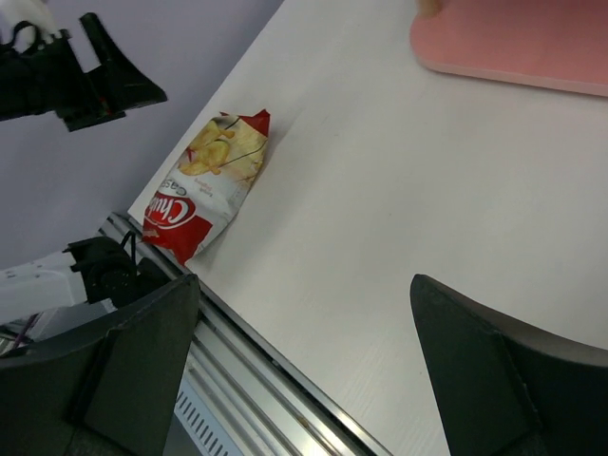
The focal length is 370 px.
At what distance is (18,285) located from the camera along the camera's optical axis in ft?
1.440

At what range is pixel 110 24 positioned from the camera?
0.659 metres

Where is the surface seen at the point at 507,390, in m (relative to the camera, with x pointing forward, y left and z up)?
(0.078, -0.042, -0.033)

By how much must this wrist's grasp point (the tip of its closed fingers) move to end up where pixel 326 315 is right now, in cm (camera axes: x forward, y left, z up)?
(29.1, -2.4, -8.0)

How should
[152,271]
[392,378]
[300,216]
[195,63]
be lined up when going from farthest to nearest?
[195,63]
[152,271]
[300,216]
[392,378]

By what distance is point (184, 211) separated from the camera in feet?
1.774

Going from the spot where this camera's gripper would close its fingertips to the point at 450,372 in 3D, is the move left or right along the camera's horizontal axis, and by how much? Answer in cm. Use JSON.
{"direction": "right", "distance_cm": 4.4}

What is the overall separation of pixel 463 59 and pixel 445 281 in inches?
11.39

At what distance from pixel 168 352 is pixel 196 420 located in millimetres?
415

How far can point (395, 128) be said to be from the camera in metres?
0.510

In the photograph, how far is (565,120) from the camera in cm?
39.8

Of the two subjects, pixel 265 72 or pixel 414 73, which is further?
pixel 265 72

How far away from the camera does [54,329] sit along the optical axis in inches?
28.08

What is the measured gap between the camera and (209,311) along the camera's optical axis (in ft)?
1.754

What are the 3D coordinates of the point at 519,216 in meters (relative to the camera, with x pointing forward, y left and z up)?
(0.380, -0.218, 0.016)

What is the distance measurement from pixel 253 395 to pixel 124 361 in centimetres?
39.0

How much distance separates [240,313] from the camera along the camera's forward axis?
505 millimetres

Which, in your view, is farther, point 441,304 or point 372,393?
point 372,393

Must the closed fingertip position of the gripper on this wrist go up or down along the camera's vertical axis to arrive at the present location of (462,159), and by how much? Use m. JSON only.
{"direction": "up", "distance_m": 0.106}

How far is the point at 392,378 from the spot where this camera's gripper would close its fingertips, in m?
0.273

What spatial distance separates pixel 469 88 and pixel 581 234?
0.769ft

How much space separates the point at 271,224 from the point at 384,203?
0.562ft

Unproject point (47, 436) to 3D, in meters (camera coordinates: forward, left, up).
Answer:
(0.065, 0.046, -0.036)

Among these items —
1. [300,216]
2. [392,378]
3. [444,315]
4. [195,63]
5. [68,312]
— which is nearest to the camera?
[444,315]

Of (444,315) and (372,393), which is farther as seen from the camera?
(372,393)

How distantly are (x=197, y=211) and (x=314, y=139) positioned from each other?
211 mm

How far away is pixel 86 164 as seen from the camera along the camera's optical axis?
28.50 inches
